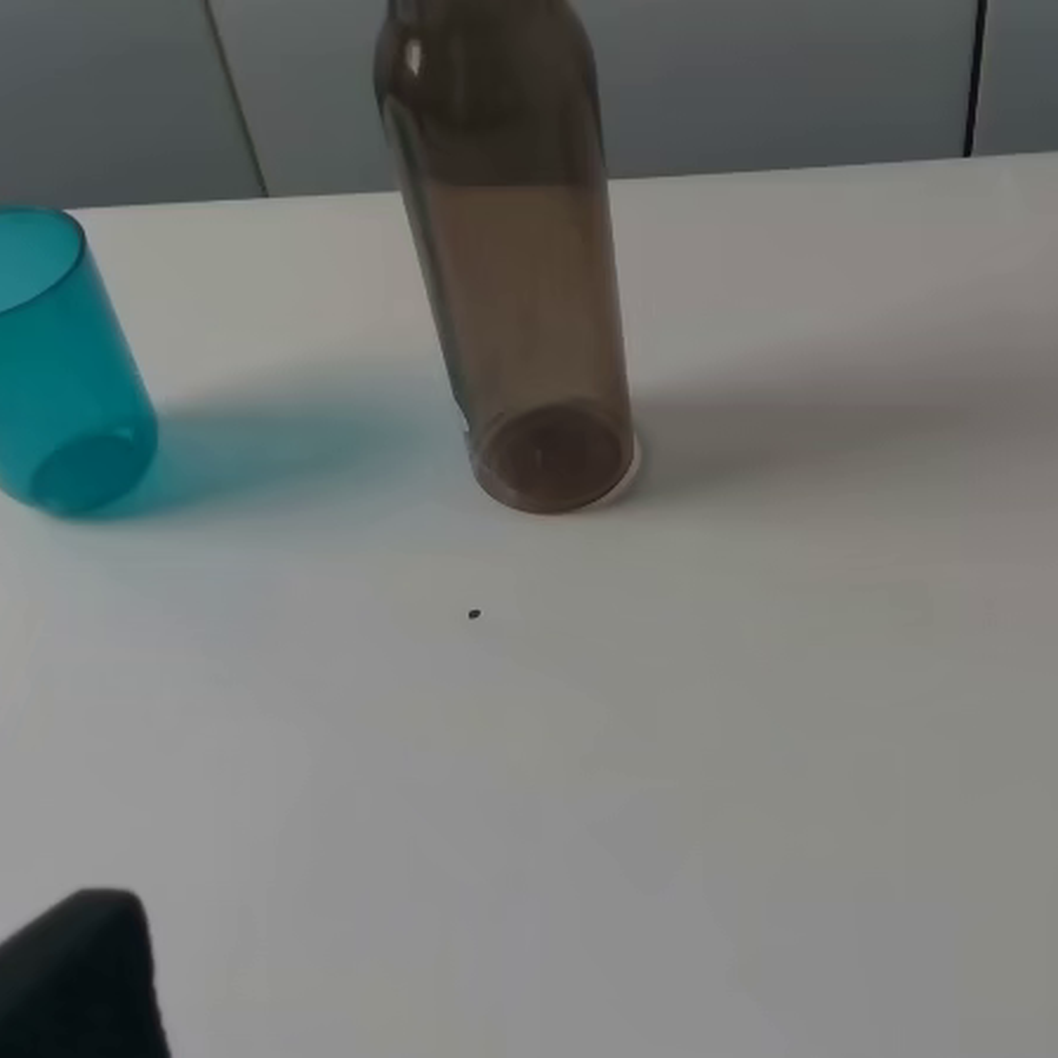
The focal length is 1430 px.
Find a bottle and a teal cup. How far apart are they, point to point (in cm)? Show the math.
Bottle: pixel (521, 260), depth ≈ 45.1 cm
Teal cup: pixel (29, 356), depth ≈ 49.3 cm
Difference in the image plane ≈ 17.3 cm
Depth difference = 49.3 - 45.1 = 4.2 cm
Straight-line distance = sqrt(difference in the image plane^2 + depth difference^2) = sqrt(17.3^2 + 4.2^2) = 17.8 cm
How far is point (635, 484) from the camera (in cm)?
53.0
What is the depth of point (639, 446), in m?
0.543
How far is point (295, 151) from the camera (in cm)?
81.2
